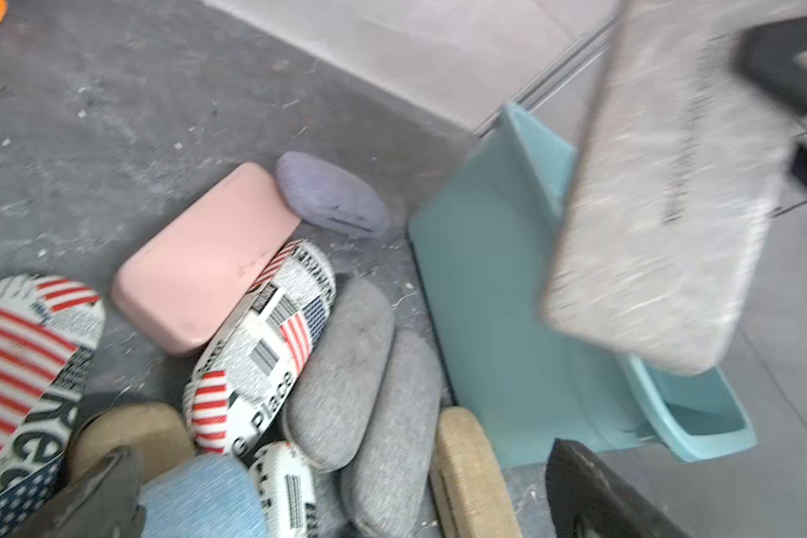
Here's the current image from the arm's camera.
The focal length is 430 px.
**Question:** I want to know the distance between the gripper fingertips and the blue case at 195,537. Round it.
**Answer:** 0.12 metres.

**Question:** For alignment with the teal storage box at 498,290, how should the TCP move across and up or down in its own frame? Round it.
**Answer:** Right 0.14 metres, down 0.13 metres.

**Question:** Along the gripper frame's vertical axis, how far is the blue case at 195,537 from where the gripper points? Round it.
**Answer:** Down 0.09 metres.

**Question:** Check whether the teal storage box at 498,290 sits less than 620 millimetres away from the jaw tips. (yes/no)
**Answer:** Yes.

